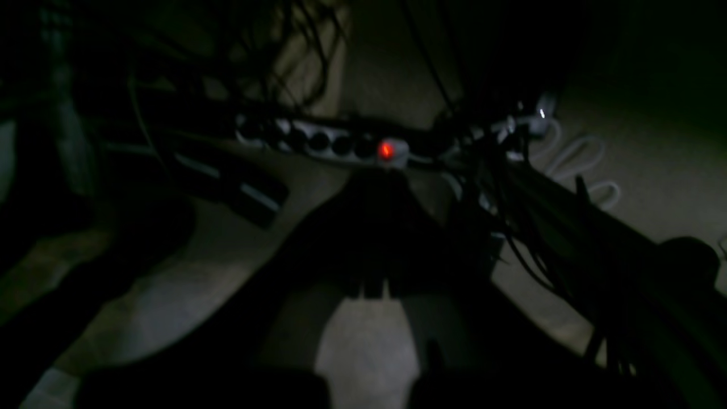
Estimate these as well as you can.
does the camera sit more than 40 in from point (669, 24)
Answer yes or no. no
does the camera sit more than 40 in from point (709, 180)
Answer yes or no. no
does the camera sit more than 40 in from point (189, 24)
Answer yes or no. no
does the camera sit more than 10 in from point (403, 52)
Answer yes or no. yes
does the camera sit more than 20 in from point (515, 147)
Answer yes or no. yes
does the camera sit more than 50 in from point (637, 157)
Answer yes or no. no
